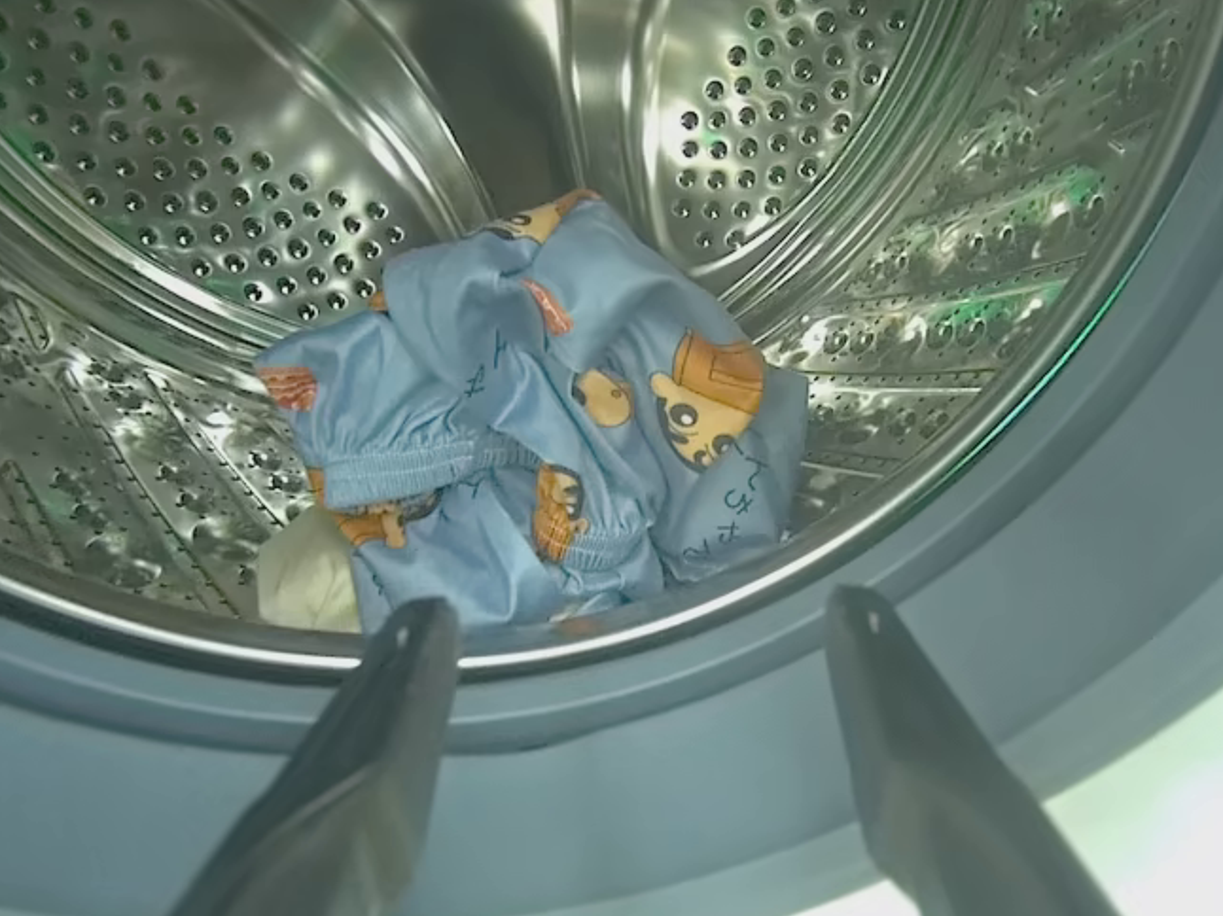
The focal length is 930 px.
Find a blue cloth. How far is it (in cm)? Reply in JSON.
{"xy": [546, 419], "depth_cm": 27.4}
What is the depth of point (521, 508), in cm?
29.1
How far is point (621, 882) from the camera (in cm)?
18.8
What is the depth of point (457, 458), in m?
0.287
